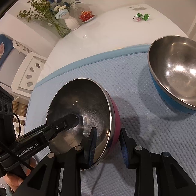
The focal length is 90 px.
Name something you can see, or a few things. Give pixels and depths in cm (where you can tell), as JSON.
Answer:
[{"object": "upright blue-sided stainless steel bowl", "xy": [185, 73]}, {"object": "red-sided stainless steel bowl", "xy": [81, 105], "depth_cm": 16.3}]

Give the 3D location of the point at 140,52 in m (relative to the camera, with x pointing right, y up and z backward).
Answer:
(0.094, 0.106, -0.178)

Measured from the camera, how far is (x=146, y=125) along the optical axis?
12.6 centimetres

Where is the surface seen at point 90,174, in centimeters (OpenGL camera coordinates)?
(-2.0, -15.0, -13.9)

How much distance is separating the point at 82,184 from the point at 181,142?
21.3cm

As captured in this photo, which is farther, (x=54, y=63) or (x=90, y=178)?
(x=54, y=63)

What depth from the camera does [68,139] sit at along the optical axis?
0.153 metres

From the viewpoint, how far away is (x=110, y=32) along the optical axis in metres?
0.294

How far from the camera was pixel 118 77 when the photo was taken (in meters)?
0.182

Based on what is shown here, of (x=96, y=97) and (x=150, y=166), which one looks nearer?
(x=150, y=166)

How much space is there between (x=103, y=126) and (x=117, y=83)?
8.7cm

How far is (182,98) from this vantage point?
0.343ft

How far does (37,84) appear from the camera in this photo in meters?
0.440

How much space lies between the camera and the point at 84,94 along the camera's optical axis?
15.3 centimetres

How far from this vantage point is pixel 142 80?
15.4 cm

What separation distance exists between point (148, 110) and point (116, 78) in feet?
0.294

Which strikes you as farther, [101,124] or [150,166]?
[101,124]

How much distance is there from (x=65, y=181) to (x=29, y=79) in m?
0.725
